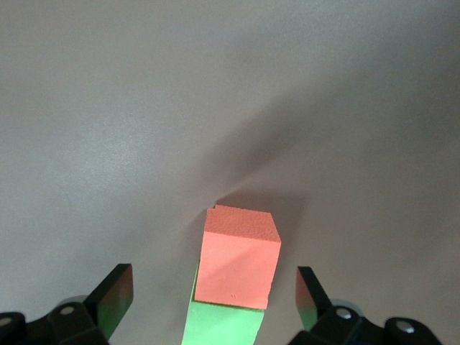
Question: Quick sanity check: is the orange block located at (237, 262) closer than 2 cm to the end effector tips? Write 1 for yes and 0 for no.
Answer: 0

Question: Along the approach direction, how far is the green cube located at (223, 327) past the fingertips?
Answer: Approx. 5.9 cm.

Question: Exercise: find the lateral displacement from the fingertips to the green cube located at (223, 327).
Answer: 0.3 cm right, approximately.

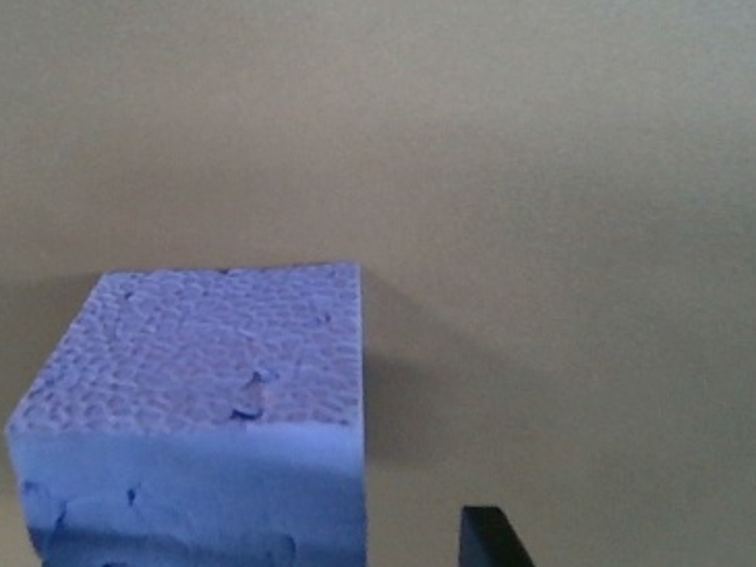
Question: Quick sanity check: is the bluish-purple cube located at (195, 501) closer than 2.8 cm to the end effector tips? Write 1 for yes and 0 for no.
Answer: 0

